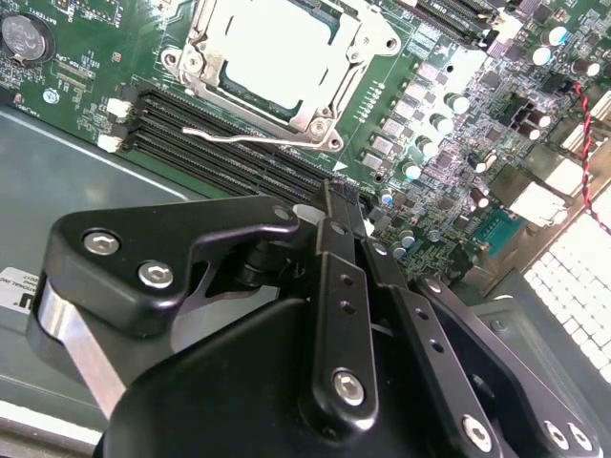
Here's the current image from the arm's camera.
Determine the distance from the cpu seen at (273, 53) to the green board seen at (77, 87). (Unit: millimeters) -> 107 mm
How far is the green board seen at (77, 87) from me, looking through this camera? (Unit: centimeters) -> 20 cm
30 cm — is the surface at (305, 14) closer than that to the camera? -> yep
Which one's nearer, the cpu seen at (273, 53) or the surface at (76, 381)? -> the surface at (76, 381)
